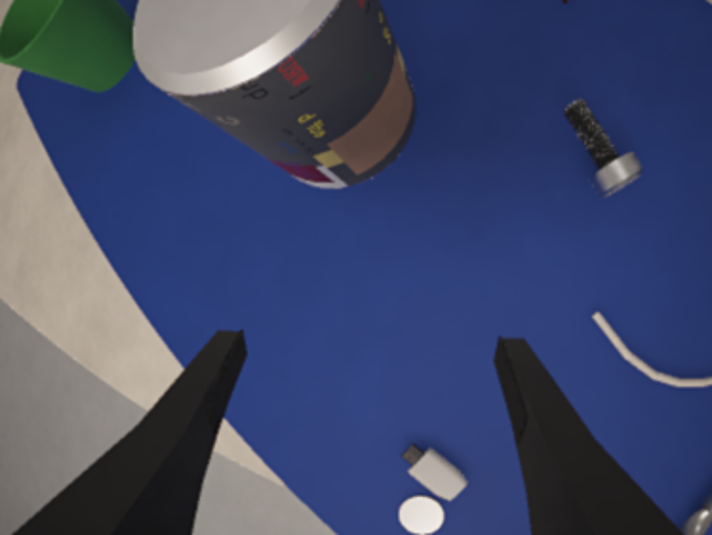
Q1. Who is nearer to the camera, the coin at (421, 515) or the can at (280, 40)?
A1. The can, I think.

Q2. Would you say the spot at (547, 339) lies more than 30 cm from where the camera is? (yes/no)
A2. no

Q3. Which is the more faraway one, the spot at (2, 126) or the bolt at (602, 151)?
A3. The more distant is the spot at (2, 126).

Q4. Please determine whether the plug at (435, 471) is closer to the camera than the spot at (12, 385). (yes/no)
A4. yes

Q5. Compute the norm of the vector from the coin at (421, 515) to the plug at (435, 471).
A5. approx 2.5 cm

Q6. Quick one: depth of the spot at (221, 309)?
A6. Close to 21.7 cm.

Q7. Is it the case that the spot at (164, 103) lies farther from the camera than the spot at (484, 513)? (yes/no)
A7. yes

